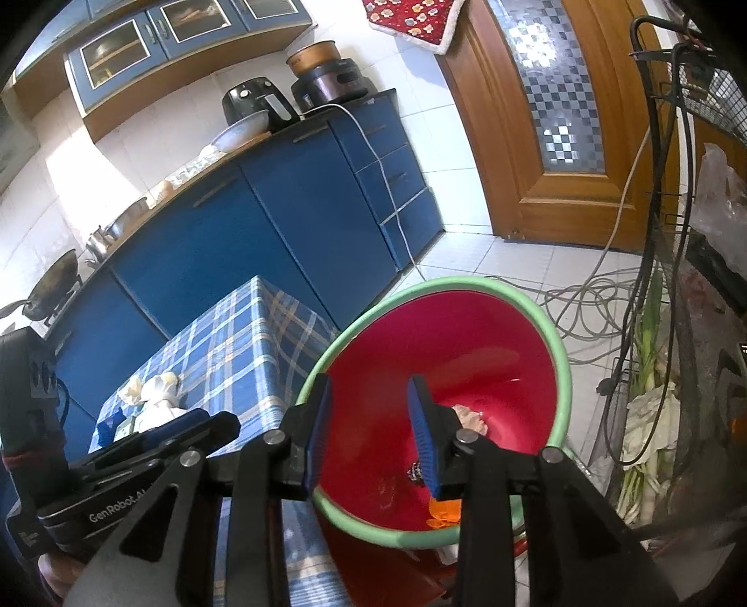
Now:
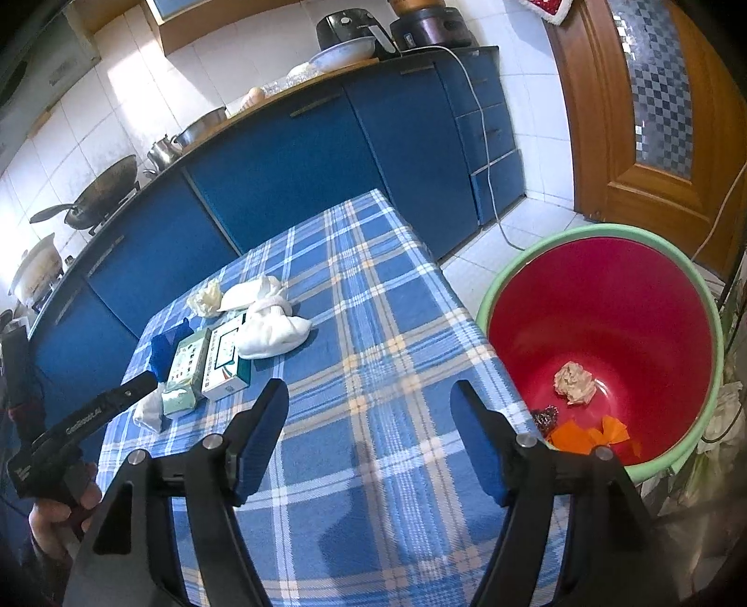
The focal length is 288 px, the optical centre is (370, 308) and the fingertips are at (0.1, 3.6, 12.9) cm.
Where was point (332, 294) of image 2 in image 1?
[205, 386]
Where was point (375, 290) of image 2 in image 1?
[227, 382]
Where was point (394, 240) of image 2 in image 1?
[249, 333]
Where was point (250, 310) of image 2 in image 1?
[150, 403]
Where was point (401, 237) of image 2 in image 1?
[254, 330]
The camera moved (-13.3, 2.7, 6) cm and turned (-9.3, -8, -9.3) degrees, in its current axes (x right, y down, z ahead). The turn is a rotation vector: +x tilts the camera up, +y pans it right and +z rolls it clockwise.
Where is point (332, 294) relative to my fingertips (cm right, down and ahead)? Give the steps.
Same point in image 1: (205, 386)
Lens distortion: too large to triangulate
Estimated depth ≈ 28.4 cm
Right of the camera = (x − centre x) × depth / focal length = (332 − 370) × 28.4 / 288 = -3.7 cm
Down from the camera = (y − centre y) × depth / focal length = (294 − 308) × 28.4 / 288 = -1.4 cm
Offset = (right, down, depth) − fingertips = (-3.7, -1.4, 28.4) − (0.1, 3.6, 12.9) = (-3.8, -5.0, 15.5) cm
Would the fingertips close on that exact spot? no
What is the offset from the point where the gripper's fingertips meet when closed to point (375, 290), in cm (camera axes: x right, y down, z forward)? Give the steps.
Same point in image 1: (227, 382)
Lens distortion: too large to triangulate
Estimated depth ≈ 26.1 cm
Right of the camera = (x − centre x) × depth / focal length = (375 − 370) × 26.1 / 288 = 0.5 cm
Down from the camera = (y − centre y) × depth / focal length = (290 − 308) × 26.1 / 288 = -1.6 cm
Offset = (right, down, depth) − fingertips = (0.5, -1.6, 26.1) − (0.1, 3.6, 12.9) = (0.4, -5.2, 13.2) cm
Would the fingertips close on that exact spot? no
